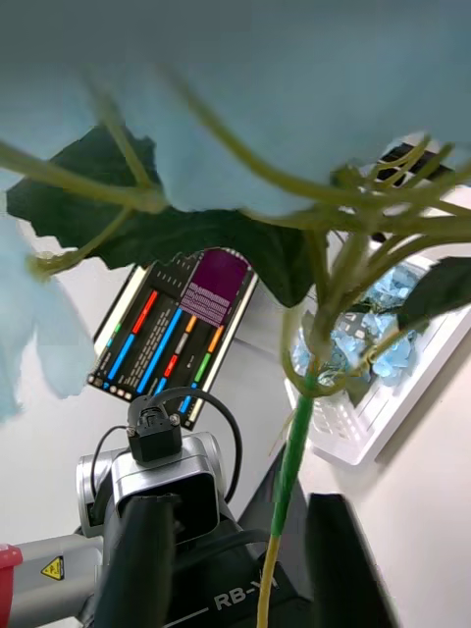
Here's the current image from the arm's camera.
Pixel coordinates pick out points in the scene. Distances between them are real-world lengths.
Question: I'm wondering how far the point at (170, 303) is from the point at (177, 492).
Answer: 1.91 m.

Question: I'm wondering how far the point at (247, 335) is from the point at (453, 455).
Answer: 1.90 m.

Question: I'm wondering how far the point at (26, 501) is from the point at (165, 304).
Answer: 1.37 m.

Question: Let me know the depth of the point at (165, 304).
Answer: 2.04 m.

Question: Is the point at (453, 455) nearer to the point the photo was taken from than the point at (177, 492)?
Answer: No.

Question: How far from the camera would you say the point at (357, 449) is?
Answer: 0.70 m.

